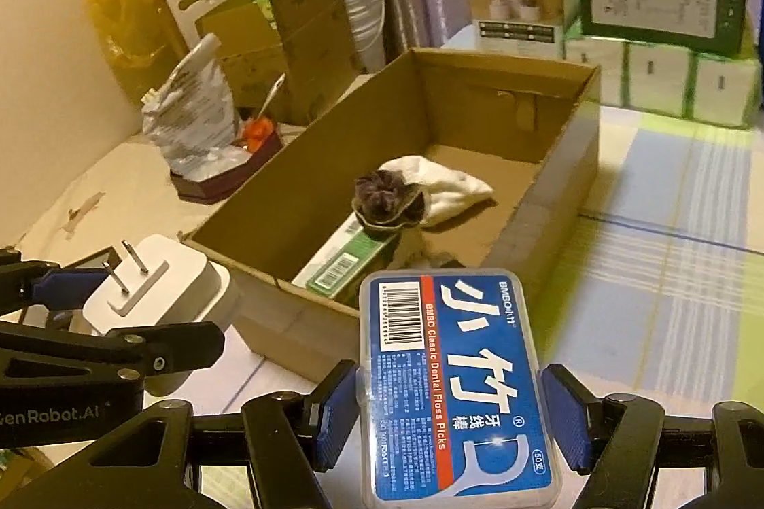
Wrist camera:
Q: Which border of the image, right or left, is farther from the white plug adapter?
A: right
Q: Suppose a toy car drives from the white plug adapter straight to the photo's left side. Does it have to cross the middle of the photo?
A: no
Q: Panning which way, right or left, would carry the cardboard box located at <518, 124> out of view before it ever reaches the centre?
A: left
